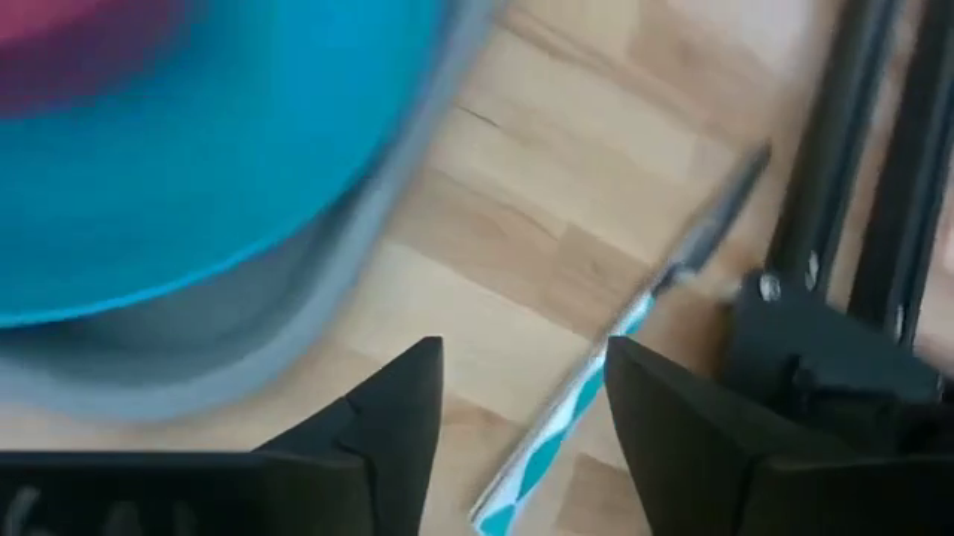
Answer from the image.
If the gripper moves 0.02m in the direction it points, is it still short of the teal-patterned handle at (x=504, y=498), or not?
yes
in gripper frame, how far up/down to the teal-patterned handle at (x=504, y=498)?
0.094m down
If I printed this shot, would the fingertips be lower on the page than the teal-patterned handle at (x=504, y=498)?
no
